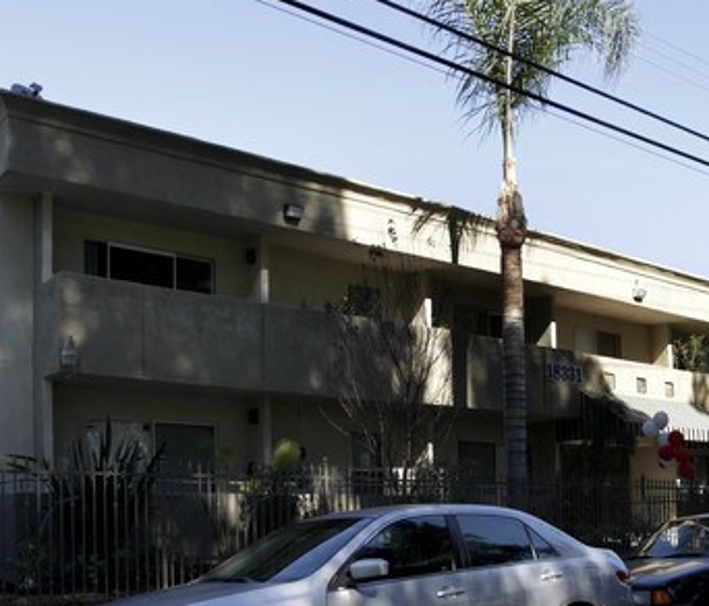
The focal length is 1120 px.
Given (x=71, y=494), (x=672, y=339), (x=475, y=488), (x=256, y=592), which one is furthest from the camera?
(x=672, y=339)

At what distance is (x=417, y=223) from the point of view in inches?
821

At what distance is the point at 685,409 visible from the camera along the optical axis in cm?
2559

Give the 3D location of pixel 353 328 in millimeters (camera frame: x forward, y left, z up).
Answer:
(19273, 16, -454)

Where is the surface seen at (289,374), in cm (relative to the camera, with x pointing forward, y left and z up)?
(1864, 109, -120)

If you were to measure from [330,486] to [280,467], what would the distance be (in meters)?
1.87

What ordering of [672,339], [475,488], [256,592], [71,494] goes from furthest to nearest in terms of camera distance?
[672,339] > [475,488] > [71,494] > [256,592]

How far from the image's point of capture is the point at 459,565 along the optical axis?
325 inches

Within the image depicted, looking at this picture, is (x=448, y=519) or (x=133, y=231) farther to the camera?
(x=133, y=231)

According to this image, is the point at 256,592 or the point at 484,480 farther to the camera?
the point at 484,480

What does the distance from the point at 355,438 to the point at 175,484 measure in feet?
22.9

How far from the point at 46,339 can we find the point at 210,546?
4.83 m

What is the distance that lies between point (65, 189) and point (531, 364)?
10.3 meters

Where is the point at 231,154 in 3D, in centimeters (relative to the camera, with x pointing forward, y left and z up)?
(1825, 197, 236)

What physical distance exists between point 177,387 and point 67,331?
2.38 m

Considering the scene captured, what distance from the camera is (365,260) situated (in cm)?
2130

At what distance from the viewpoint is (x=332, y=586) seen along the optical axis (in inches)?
291

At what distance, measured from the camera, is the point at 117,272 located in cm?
1836

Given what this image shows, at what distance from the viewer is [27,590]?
1236 centimetres

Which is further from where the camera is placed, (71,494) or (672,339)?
(672,339)

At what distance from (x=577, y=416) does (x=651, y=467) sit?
5.59 meters

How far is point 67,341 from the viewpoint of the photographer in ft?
52.8

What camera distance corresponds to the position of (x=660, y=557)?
1178 cm
